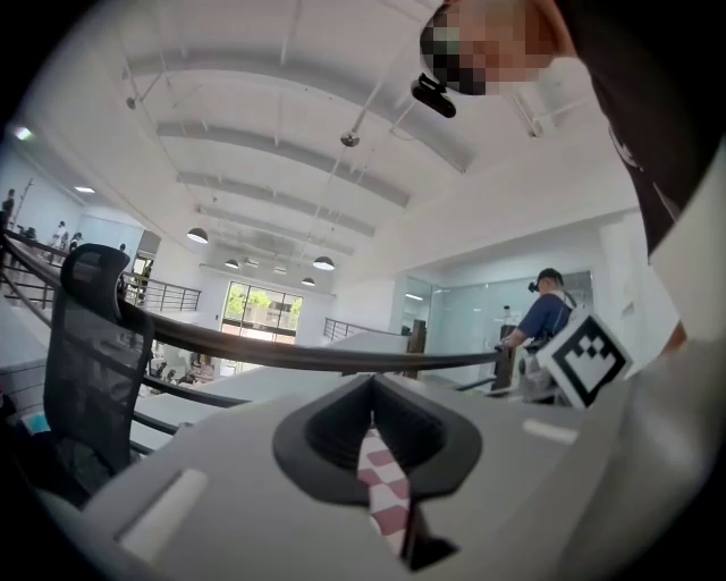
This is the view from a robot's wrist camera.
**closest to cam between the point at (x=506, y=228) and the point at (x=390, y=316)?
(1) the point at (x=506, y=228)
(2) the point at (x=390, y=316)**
1

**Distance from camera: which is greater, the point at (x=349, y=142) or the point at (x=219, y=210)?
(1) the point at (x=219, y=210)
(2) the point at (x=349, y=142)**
1

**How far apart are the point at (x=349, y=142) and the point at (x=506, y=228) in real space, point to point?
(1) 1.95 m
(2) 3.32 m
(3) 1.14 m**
1

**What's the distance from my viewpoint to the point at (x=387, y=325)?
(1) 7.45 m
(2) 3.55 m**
2

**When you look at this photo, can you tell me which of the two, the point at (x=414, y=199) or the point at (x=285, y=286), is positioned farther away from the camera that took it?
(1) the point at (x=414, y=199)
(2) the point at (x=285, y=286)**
2

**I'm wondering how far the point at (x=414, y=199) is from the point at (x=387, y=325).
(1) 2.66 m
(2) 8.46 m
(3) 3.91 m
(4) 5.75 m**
1

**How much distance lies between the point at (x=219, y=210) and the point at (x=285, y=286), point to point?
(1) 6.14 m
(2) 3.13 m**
2

